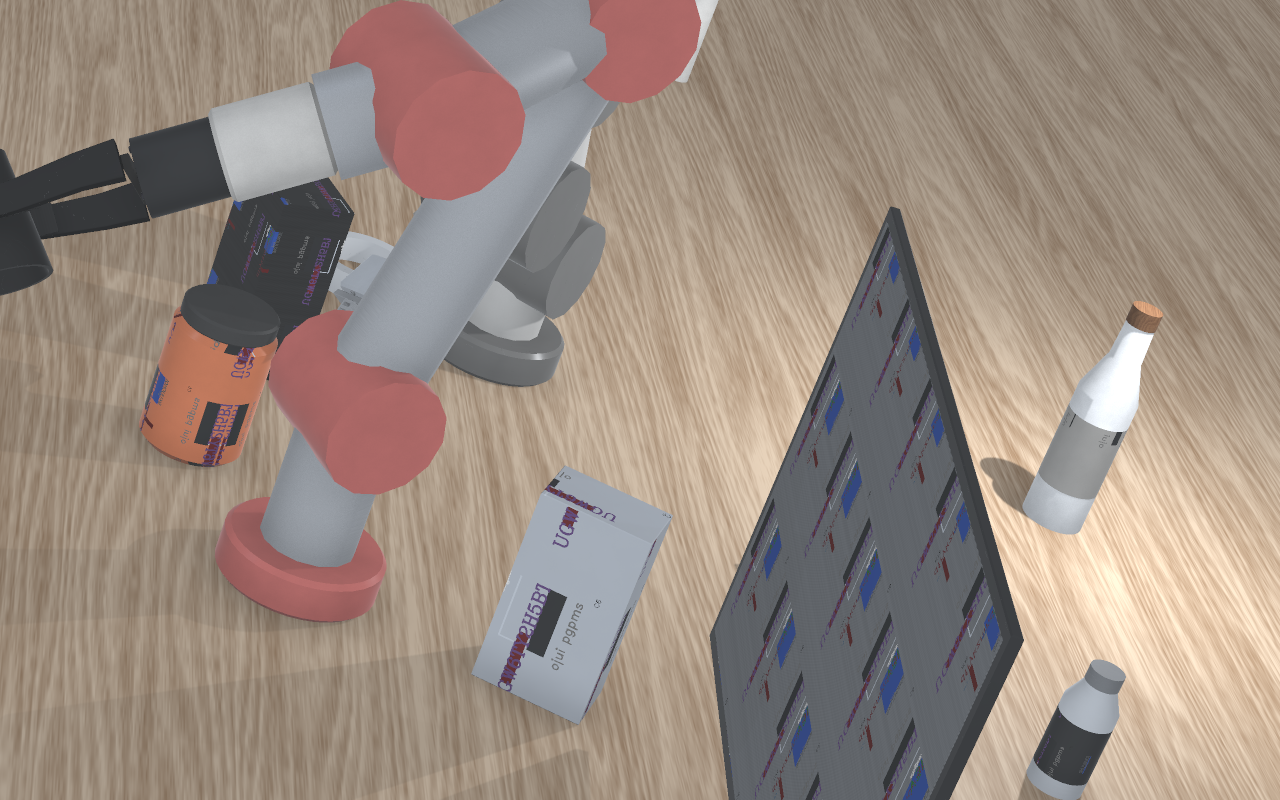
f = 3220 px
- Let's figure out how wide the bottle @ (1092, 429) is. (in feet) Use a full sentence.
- Edge to edge, the bottle @ (1092, 429) spans 0.2 ft.
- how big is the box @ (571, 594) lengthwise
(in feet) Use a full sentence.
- Based on the photo, the length of the box @ (571, 594) is estimated at 0.6 ft.
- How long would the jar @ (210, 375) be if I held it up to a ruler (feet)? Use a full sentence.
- From one end to the other, the jar @ (210, 375) is roughly 0.5 ft.
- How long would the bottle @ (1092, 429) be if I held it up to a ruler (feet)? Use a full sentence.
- At its longest, the bottle @ (1092, 429) measures roughly 0.8 ft.
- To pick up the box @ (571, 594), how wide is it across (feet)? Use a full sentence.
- The box @ (571, 594) is roughly 0.3 ft across.
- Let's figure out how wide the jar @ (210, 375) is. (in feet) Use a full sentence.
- Width-wise, the jar @ (210, 375) comes in at 0.3 ft.
